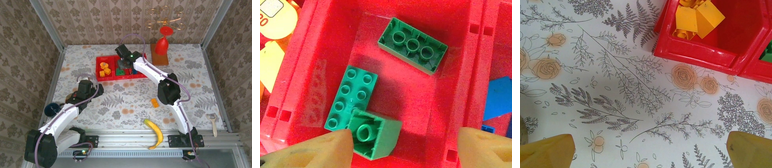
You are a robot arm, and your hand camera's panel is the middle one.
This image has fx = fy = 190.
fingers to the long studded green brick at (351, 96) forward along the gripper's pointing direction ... 3.3 inches.
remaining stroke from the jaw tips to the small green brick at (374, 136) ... 2.1 inches.
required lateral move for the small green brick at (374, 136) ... Left.
